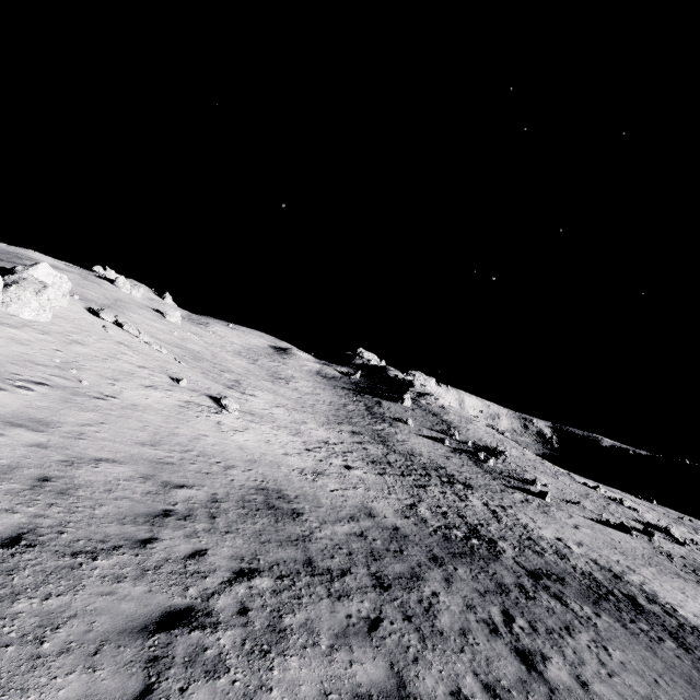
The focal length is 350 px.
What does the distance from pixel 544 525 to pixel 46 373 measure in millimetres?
32738

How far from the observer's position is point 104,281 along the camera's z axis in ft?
219

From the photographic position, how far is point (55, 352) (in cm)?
1766

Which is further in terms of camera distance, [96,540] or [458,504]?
[458,504]

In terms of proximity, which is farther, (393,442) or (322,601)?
(393,442)

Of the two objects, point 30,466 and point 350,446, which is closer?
point 30,466

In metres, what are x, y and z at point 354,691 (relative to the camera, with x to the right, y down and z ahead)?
(0.08, 5.32, 5.45)

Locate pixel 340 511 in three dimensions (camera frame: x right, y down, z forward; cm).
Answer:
(-41, 716, 1554)

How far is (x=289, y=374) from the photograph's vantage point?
76.2 metres

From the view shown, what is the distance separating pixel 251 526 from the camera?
10.5 meters

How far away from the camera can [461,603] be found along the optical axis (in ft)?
33.5

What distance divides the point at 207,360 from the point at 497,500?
3676cm

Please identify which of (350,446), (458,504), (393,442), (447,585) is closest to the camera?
(447,585)

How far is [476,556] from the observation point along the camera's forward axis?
15586 mm

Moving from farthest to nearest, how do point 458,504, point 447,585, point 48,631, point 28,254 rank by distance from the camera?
point 28,254 → point 458,504 → point 447,585 → point 48,631

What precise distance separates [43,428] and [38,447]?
5.40ft

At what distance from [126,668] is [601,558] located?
28.3 metres

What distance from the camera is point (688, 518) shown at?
7738 cm

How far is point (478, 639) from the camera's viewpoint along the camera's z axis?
8.45m

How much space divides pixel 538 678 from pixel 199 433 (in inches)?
624

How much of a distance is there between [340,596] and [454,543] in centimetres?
1013

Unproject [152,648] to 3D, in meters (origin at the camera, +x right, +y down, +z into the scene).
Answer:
(-2.78, 4.20, 4.93)

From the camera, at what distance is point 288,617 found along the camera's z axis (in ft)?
22.2
